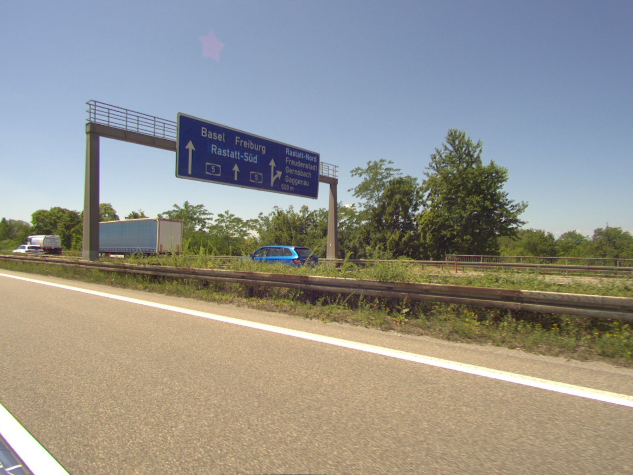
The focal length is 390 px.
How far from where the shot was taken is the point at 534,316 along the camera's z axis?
7.11 m

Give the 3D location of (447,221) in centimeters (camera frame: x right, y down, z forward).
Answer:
(957, -118, 2948)

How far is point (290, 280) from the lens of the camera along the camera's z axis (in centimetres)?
876

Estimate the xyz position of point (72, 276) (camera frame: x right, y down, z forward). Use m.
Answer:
(-9.82, 1.54, 15.42)

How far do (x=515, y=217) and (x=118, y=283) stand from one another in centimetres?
2496

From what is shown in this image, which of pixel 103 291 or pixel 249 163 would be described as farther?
pixel 249 163

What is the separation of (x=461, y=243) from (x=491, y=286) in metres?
25.0

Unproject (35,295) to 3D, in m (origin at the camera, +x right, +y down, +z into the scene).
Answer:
(-7.74, 1.57, 10.48)

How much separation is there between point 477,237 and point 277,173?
1451 cm

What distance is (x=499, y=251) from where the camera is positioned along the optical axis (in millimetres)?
29216

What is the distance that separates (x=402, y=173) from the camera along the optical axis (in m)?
33.9

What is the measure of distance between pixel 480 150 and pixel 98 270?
1048 inches

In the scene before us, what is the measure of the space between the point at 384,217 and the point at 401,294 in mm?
27228

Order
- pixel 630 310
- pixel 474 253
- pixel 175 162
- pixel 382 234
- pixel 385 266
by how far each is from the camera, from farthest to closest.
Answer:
pixel 382 234 → pixel 474 253 → pixel 175 162 → pixel 385 266 → pixel 630 310

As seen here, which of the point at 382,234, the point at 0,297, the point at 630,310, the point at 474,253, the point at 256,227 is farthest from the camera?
the point at 256,227

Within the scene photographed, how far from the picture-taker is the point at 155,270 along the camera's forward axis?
12.1 metres

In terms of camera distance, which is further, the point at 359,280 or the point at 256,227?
the point at 256,227

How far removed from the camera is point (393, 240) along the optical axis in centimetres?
3148

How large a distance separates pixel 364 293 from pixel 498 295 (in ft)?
7.59

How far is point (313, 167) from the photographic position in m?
30.4

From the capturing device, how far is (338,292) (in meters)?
8.07

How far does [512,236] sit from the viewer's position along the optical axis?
27.8 meters
